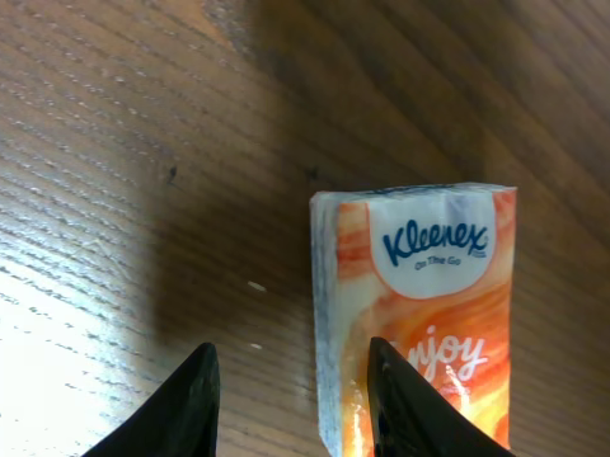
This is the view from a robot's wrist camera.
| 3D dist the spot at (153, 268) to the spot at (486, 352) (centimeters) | 9 |
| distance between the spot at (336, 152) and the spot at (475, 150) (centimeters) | 5 |
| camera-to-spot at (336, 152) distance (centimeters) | 12 |
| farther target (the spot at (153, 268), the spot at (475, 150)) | spot at (475, 150) |
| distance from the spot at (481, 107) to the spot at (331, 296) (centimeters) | 8 |
